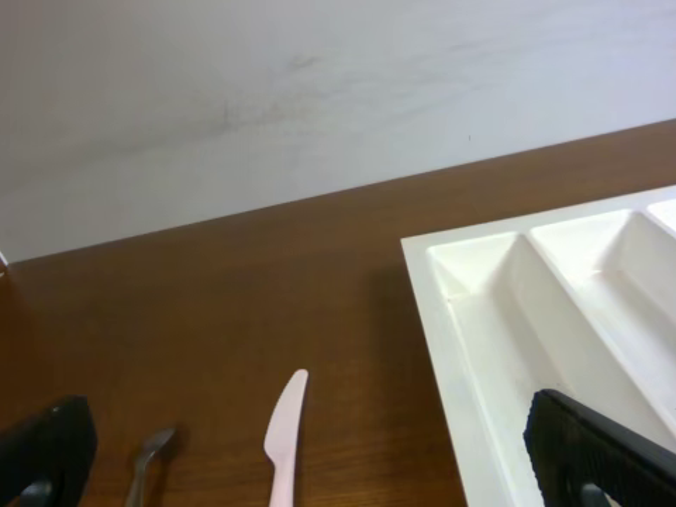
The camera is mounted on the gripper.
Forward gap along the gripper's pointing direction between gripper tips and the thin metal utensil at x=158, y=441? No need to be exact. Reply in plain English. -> About 15 centimeters along the axis.
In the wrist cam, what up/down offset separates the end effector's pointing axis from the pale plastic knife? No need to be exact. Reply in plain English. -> About 16 centimeters down.
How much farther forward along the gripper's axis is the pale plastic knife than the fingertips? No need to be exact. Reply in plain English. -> I'd say 14 centimeters.
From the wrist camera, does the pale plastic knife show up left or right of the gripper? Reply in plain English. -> Should be left.
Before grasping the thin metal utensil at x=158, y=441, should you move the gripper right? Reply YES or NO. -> NO
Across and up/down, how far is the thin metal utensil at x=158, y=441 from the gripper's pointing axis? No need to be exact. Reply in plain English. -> Move the gripper 11 centimeters left and 18 centimeters down.
